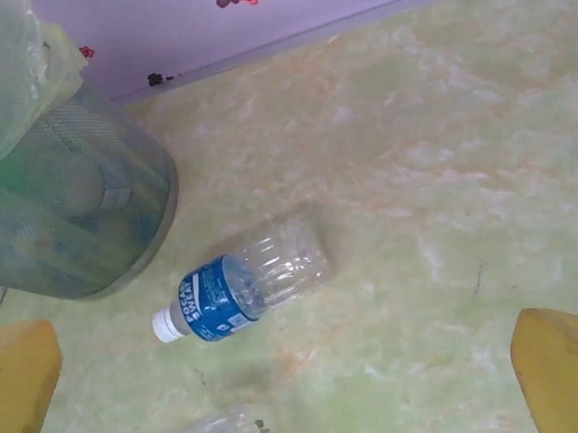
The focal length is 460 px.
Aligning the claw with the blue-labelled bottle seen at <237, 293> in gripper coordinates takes 3.2 centimetres left and 17.8 centimetres down.
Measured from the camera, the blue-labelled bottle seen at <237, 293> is 36.5 centimetres away.
